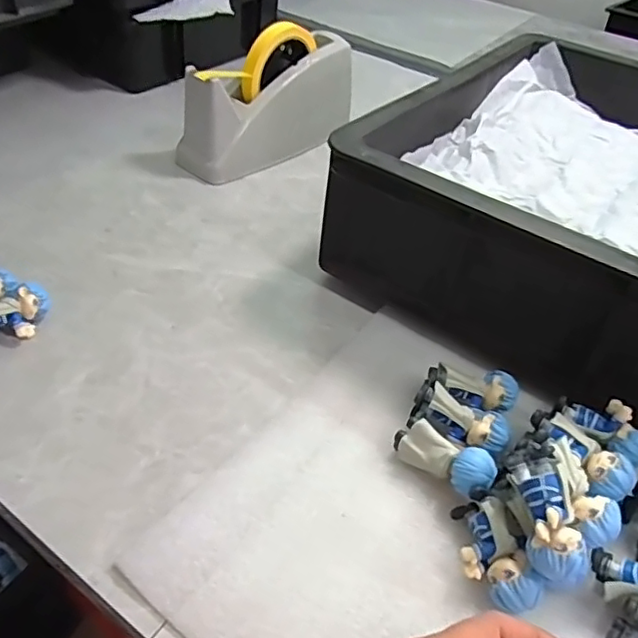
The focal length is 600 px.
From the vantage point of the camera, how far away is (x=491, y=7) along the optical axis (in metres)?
1.095

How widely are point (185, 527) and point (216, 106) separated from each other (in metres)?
0.404

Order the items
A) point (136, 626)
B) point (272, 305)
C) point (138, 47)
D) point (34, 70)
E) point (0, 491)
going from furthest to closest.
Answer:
point (34, 70) → point (138, 47) → point (272, 305) → point (0, 491) → point (136, 626)

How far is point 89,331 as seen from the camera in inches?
17.48

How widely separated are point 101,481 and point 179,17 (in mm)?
567

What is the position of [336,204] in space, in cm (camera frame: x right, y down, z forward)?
(1.4, -8.9, 46.0)

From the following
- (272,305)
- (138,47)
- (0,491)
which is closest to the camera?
(0,491)

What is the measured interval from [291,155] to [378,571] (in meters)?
0.474

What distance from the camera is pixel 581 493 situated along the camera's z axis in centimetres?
31.4

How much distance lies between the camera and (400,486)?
365 millimetres

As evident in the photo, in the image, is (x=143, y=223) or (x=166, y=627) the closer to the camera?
(x=166, y=627)

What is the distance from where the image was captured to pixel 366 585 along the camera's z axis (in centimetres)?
31.9

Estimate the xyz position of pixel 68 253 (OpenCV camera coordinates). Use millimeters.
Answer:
(-211, -55, 501)

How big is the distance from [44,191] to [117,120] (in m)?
0.152

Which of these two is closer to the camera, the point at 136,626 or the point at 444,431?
the point at 136,626

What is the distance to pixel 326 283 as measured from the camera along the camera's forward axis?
51.4 cm

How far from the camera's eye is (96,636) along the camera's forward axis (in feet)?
3.044

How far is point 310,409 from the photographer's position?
40.5 cm

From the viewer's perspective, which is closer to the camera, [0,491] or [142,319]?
[0,491]

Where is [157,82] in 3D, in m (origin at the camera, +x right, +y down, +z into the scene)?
(-0.207, -0.302, 0.761)

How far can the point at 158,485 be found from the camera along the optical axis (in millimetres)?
355

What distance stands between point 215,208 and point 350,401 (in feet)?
0.878

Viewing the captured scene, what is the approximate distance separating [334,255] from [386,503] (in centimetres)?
20.9
